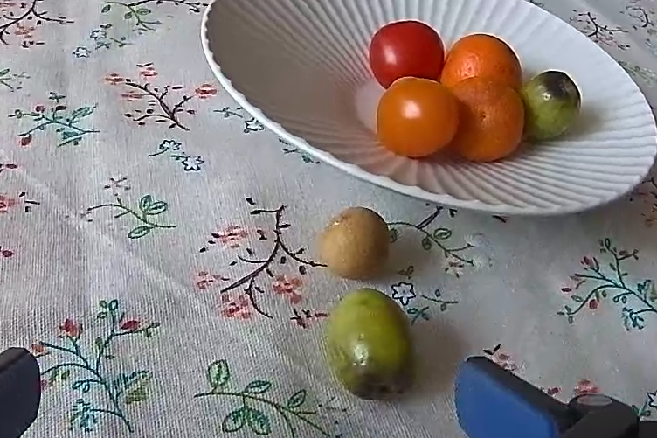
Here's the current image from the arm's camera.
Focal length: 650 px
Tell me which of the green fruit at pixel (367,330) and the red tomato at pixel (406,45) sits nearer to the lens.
The green fruit.
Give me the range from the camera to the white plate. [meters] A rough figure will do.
0.30 m.
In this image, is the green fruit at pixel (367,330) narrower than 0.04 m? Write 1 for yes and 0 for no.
1
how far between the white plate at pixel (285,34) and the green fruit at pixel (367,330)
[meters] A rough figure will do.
0.17 m.
